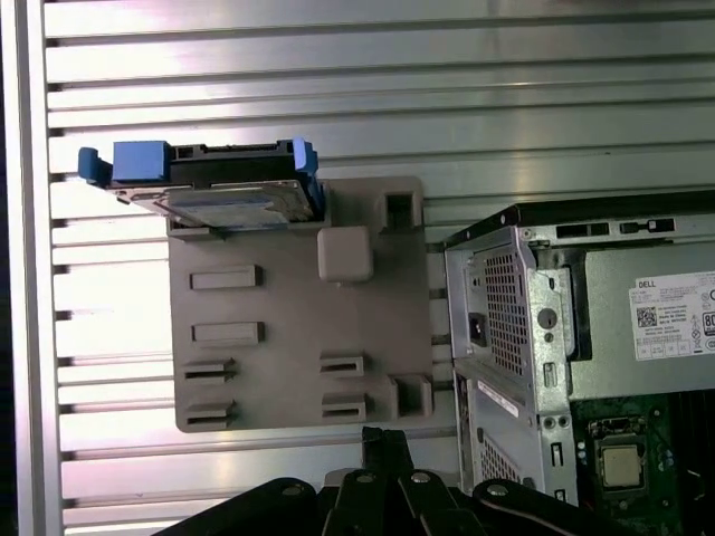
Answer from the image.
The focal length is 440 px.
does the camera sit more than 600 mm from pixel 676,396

no

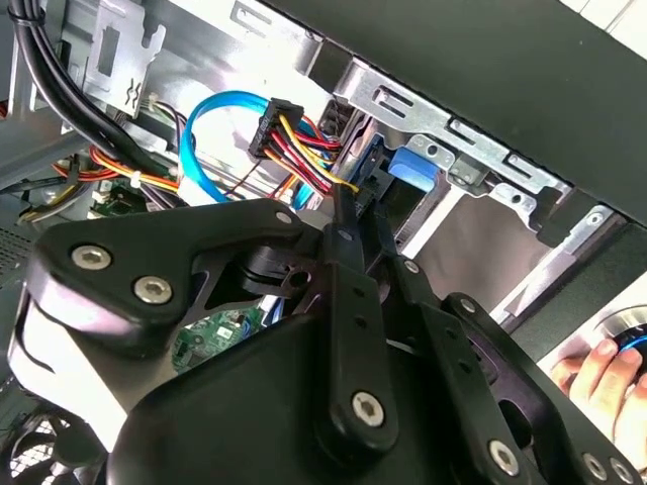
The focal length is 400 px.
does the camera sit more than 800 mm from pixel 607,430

no

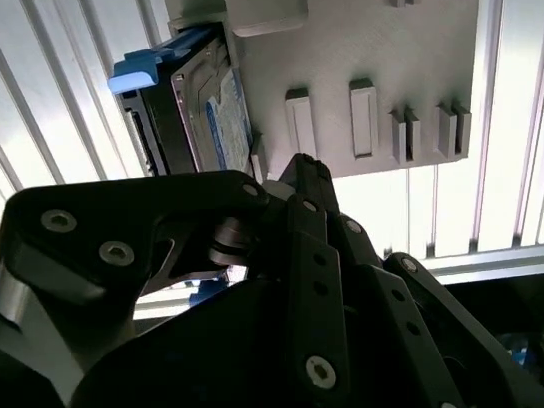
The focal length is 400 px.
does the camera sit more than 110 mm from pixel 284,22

yes

